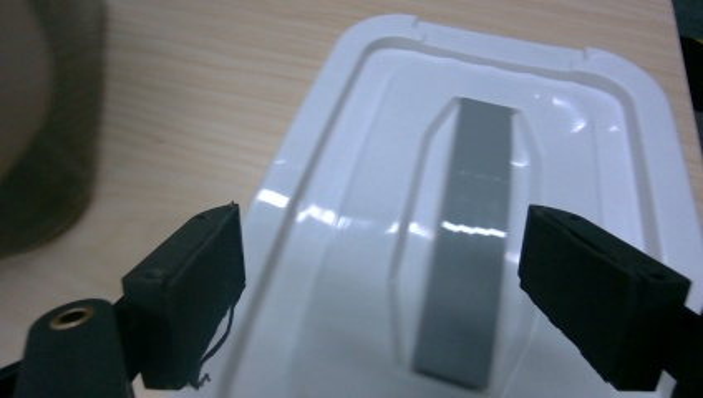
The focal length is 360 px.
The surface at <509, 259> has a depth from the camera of 145 mm.
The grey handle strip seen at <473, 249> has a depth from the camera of 147 mm.
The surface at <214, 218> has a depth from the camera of 84 mm.
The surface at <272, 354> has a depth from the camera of 128 mm.
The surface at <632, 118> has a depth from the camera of 175 mm.
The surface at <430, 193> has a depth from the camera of 160 mm.
